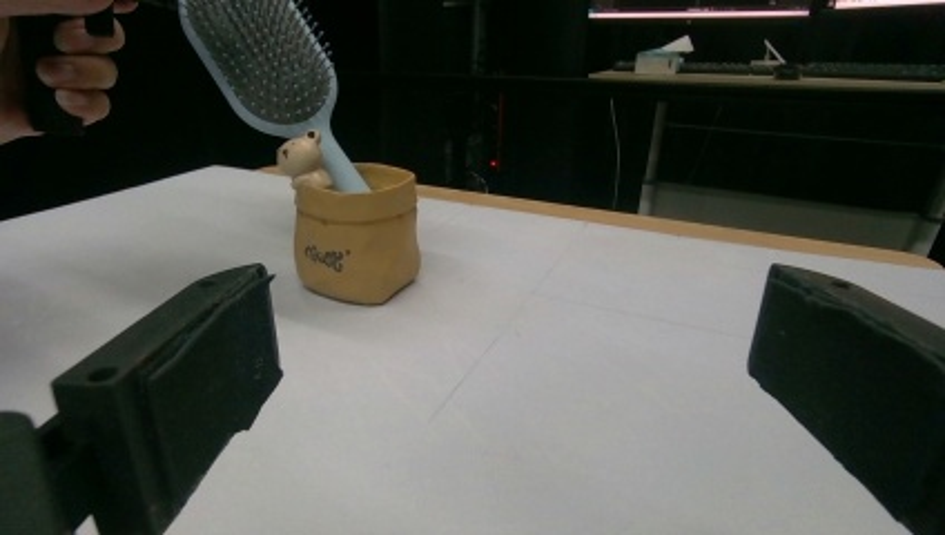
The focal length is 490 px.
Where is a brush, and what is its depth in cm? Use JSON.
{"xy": [255, 39], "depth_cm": 29.9}
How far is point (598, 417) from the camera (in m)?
0.222
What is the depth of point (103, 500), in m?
0.060
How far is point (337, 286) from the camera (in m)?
0.308
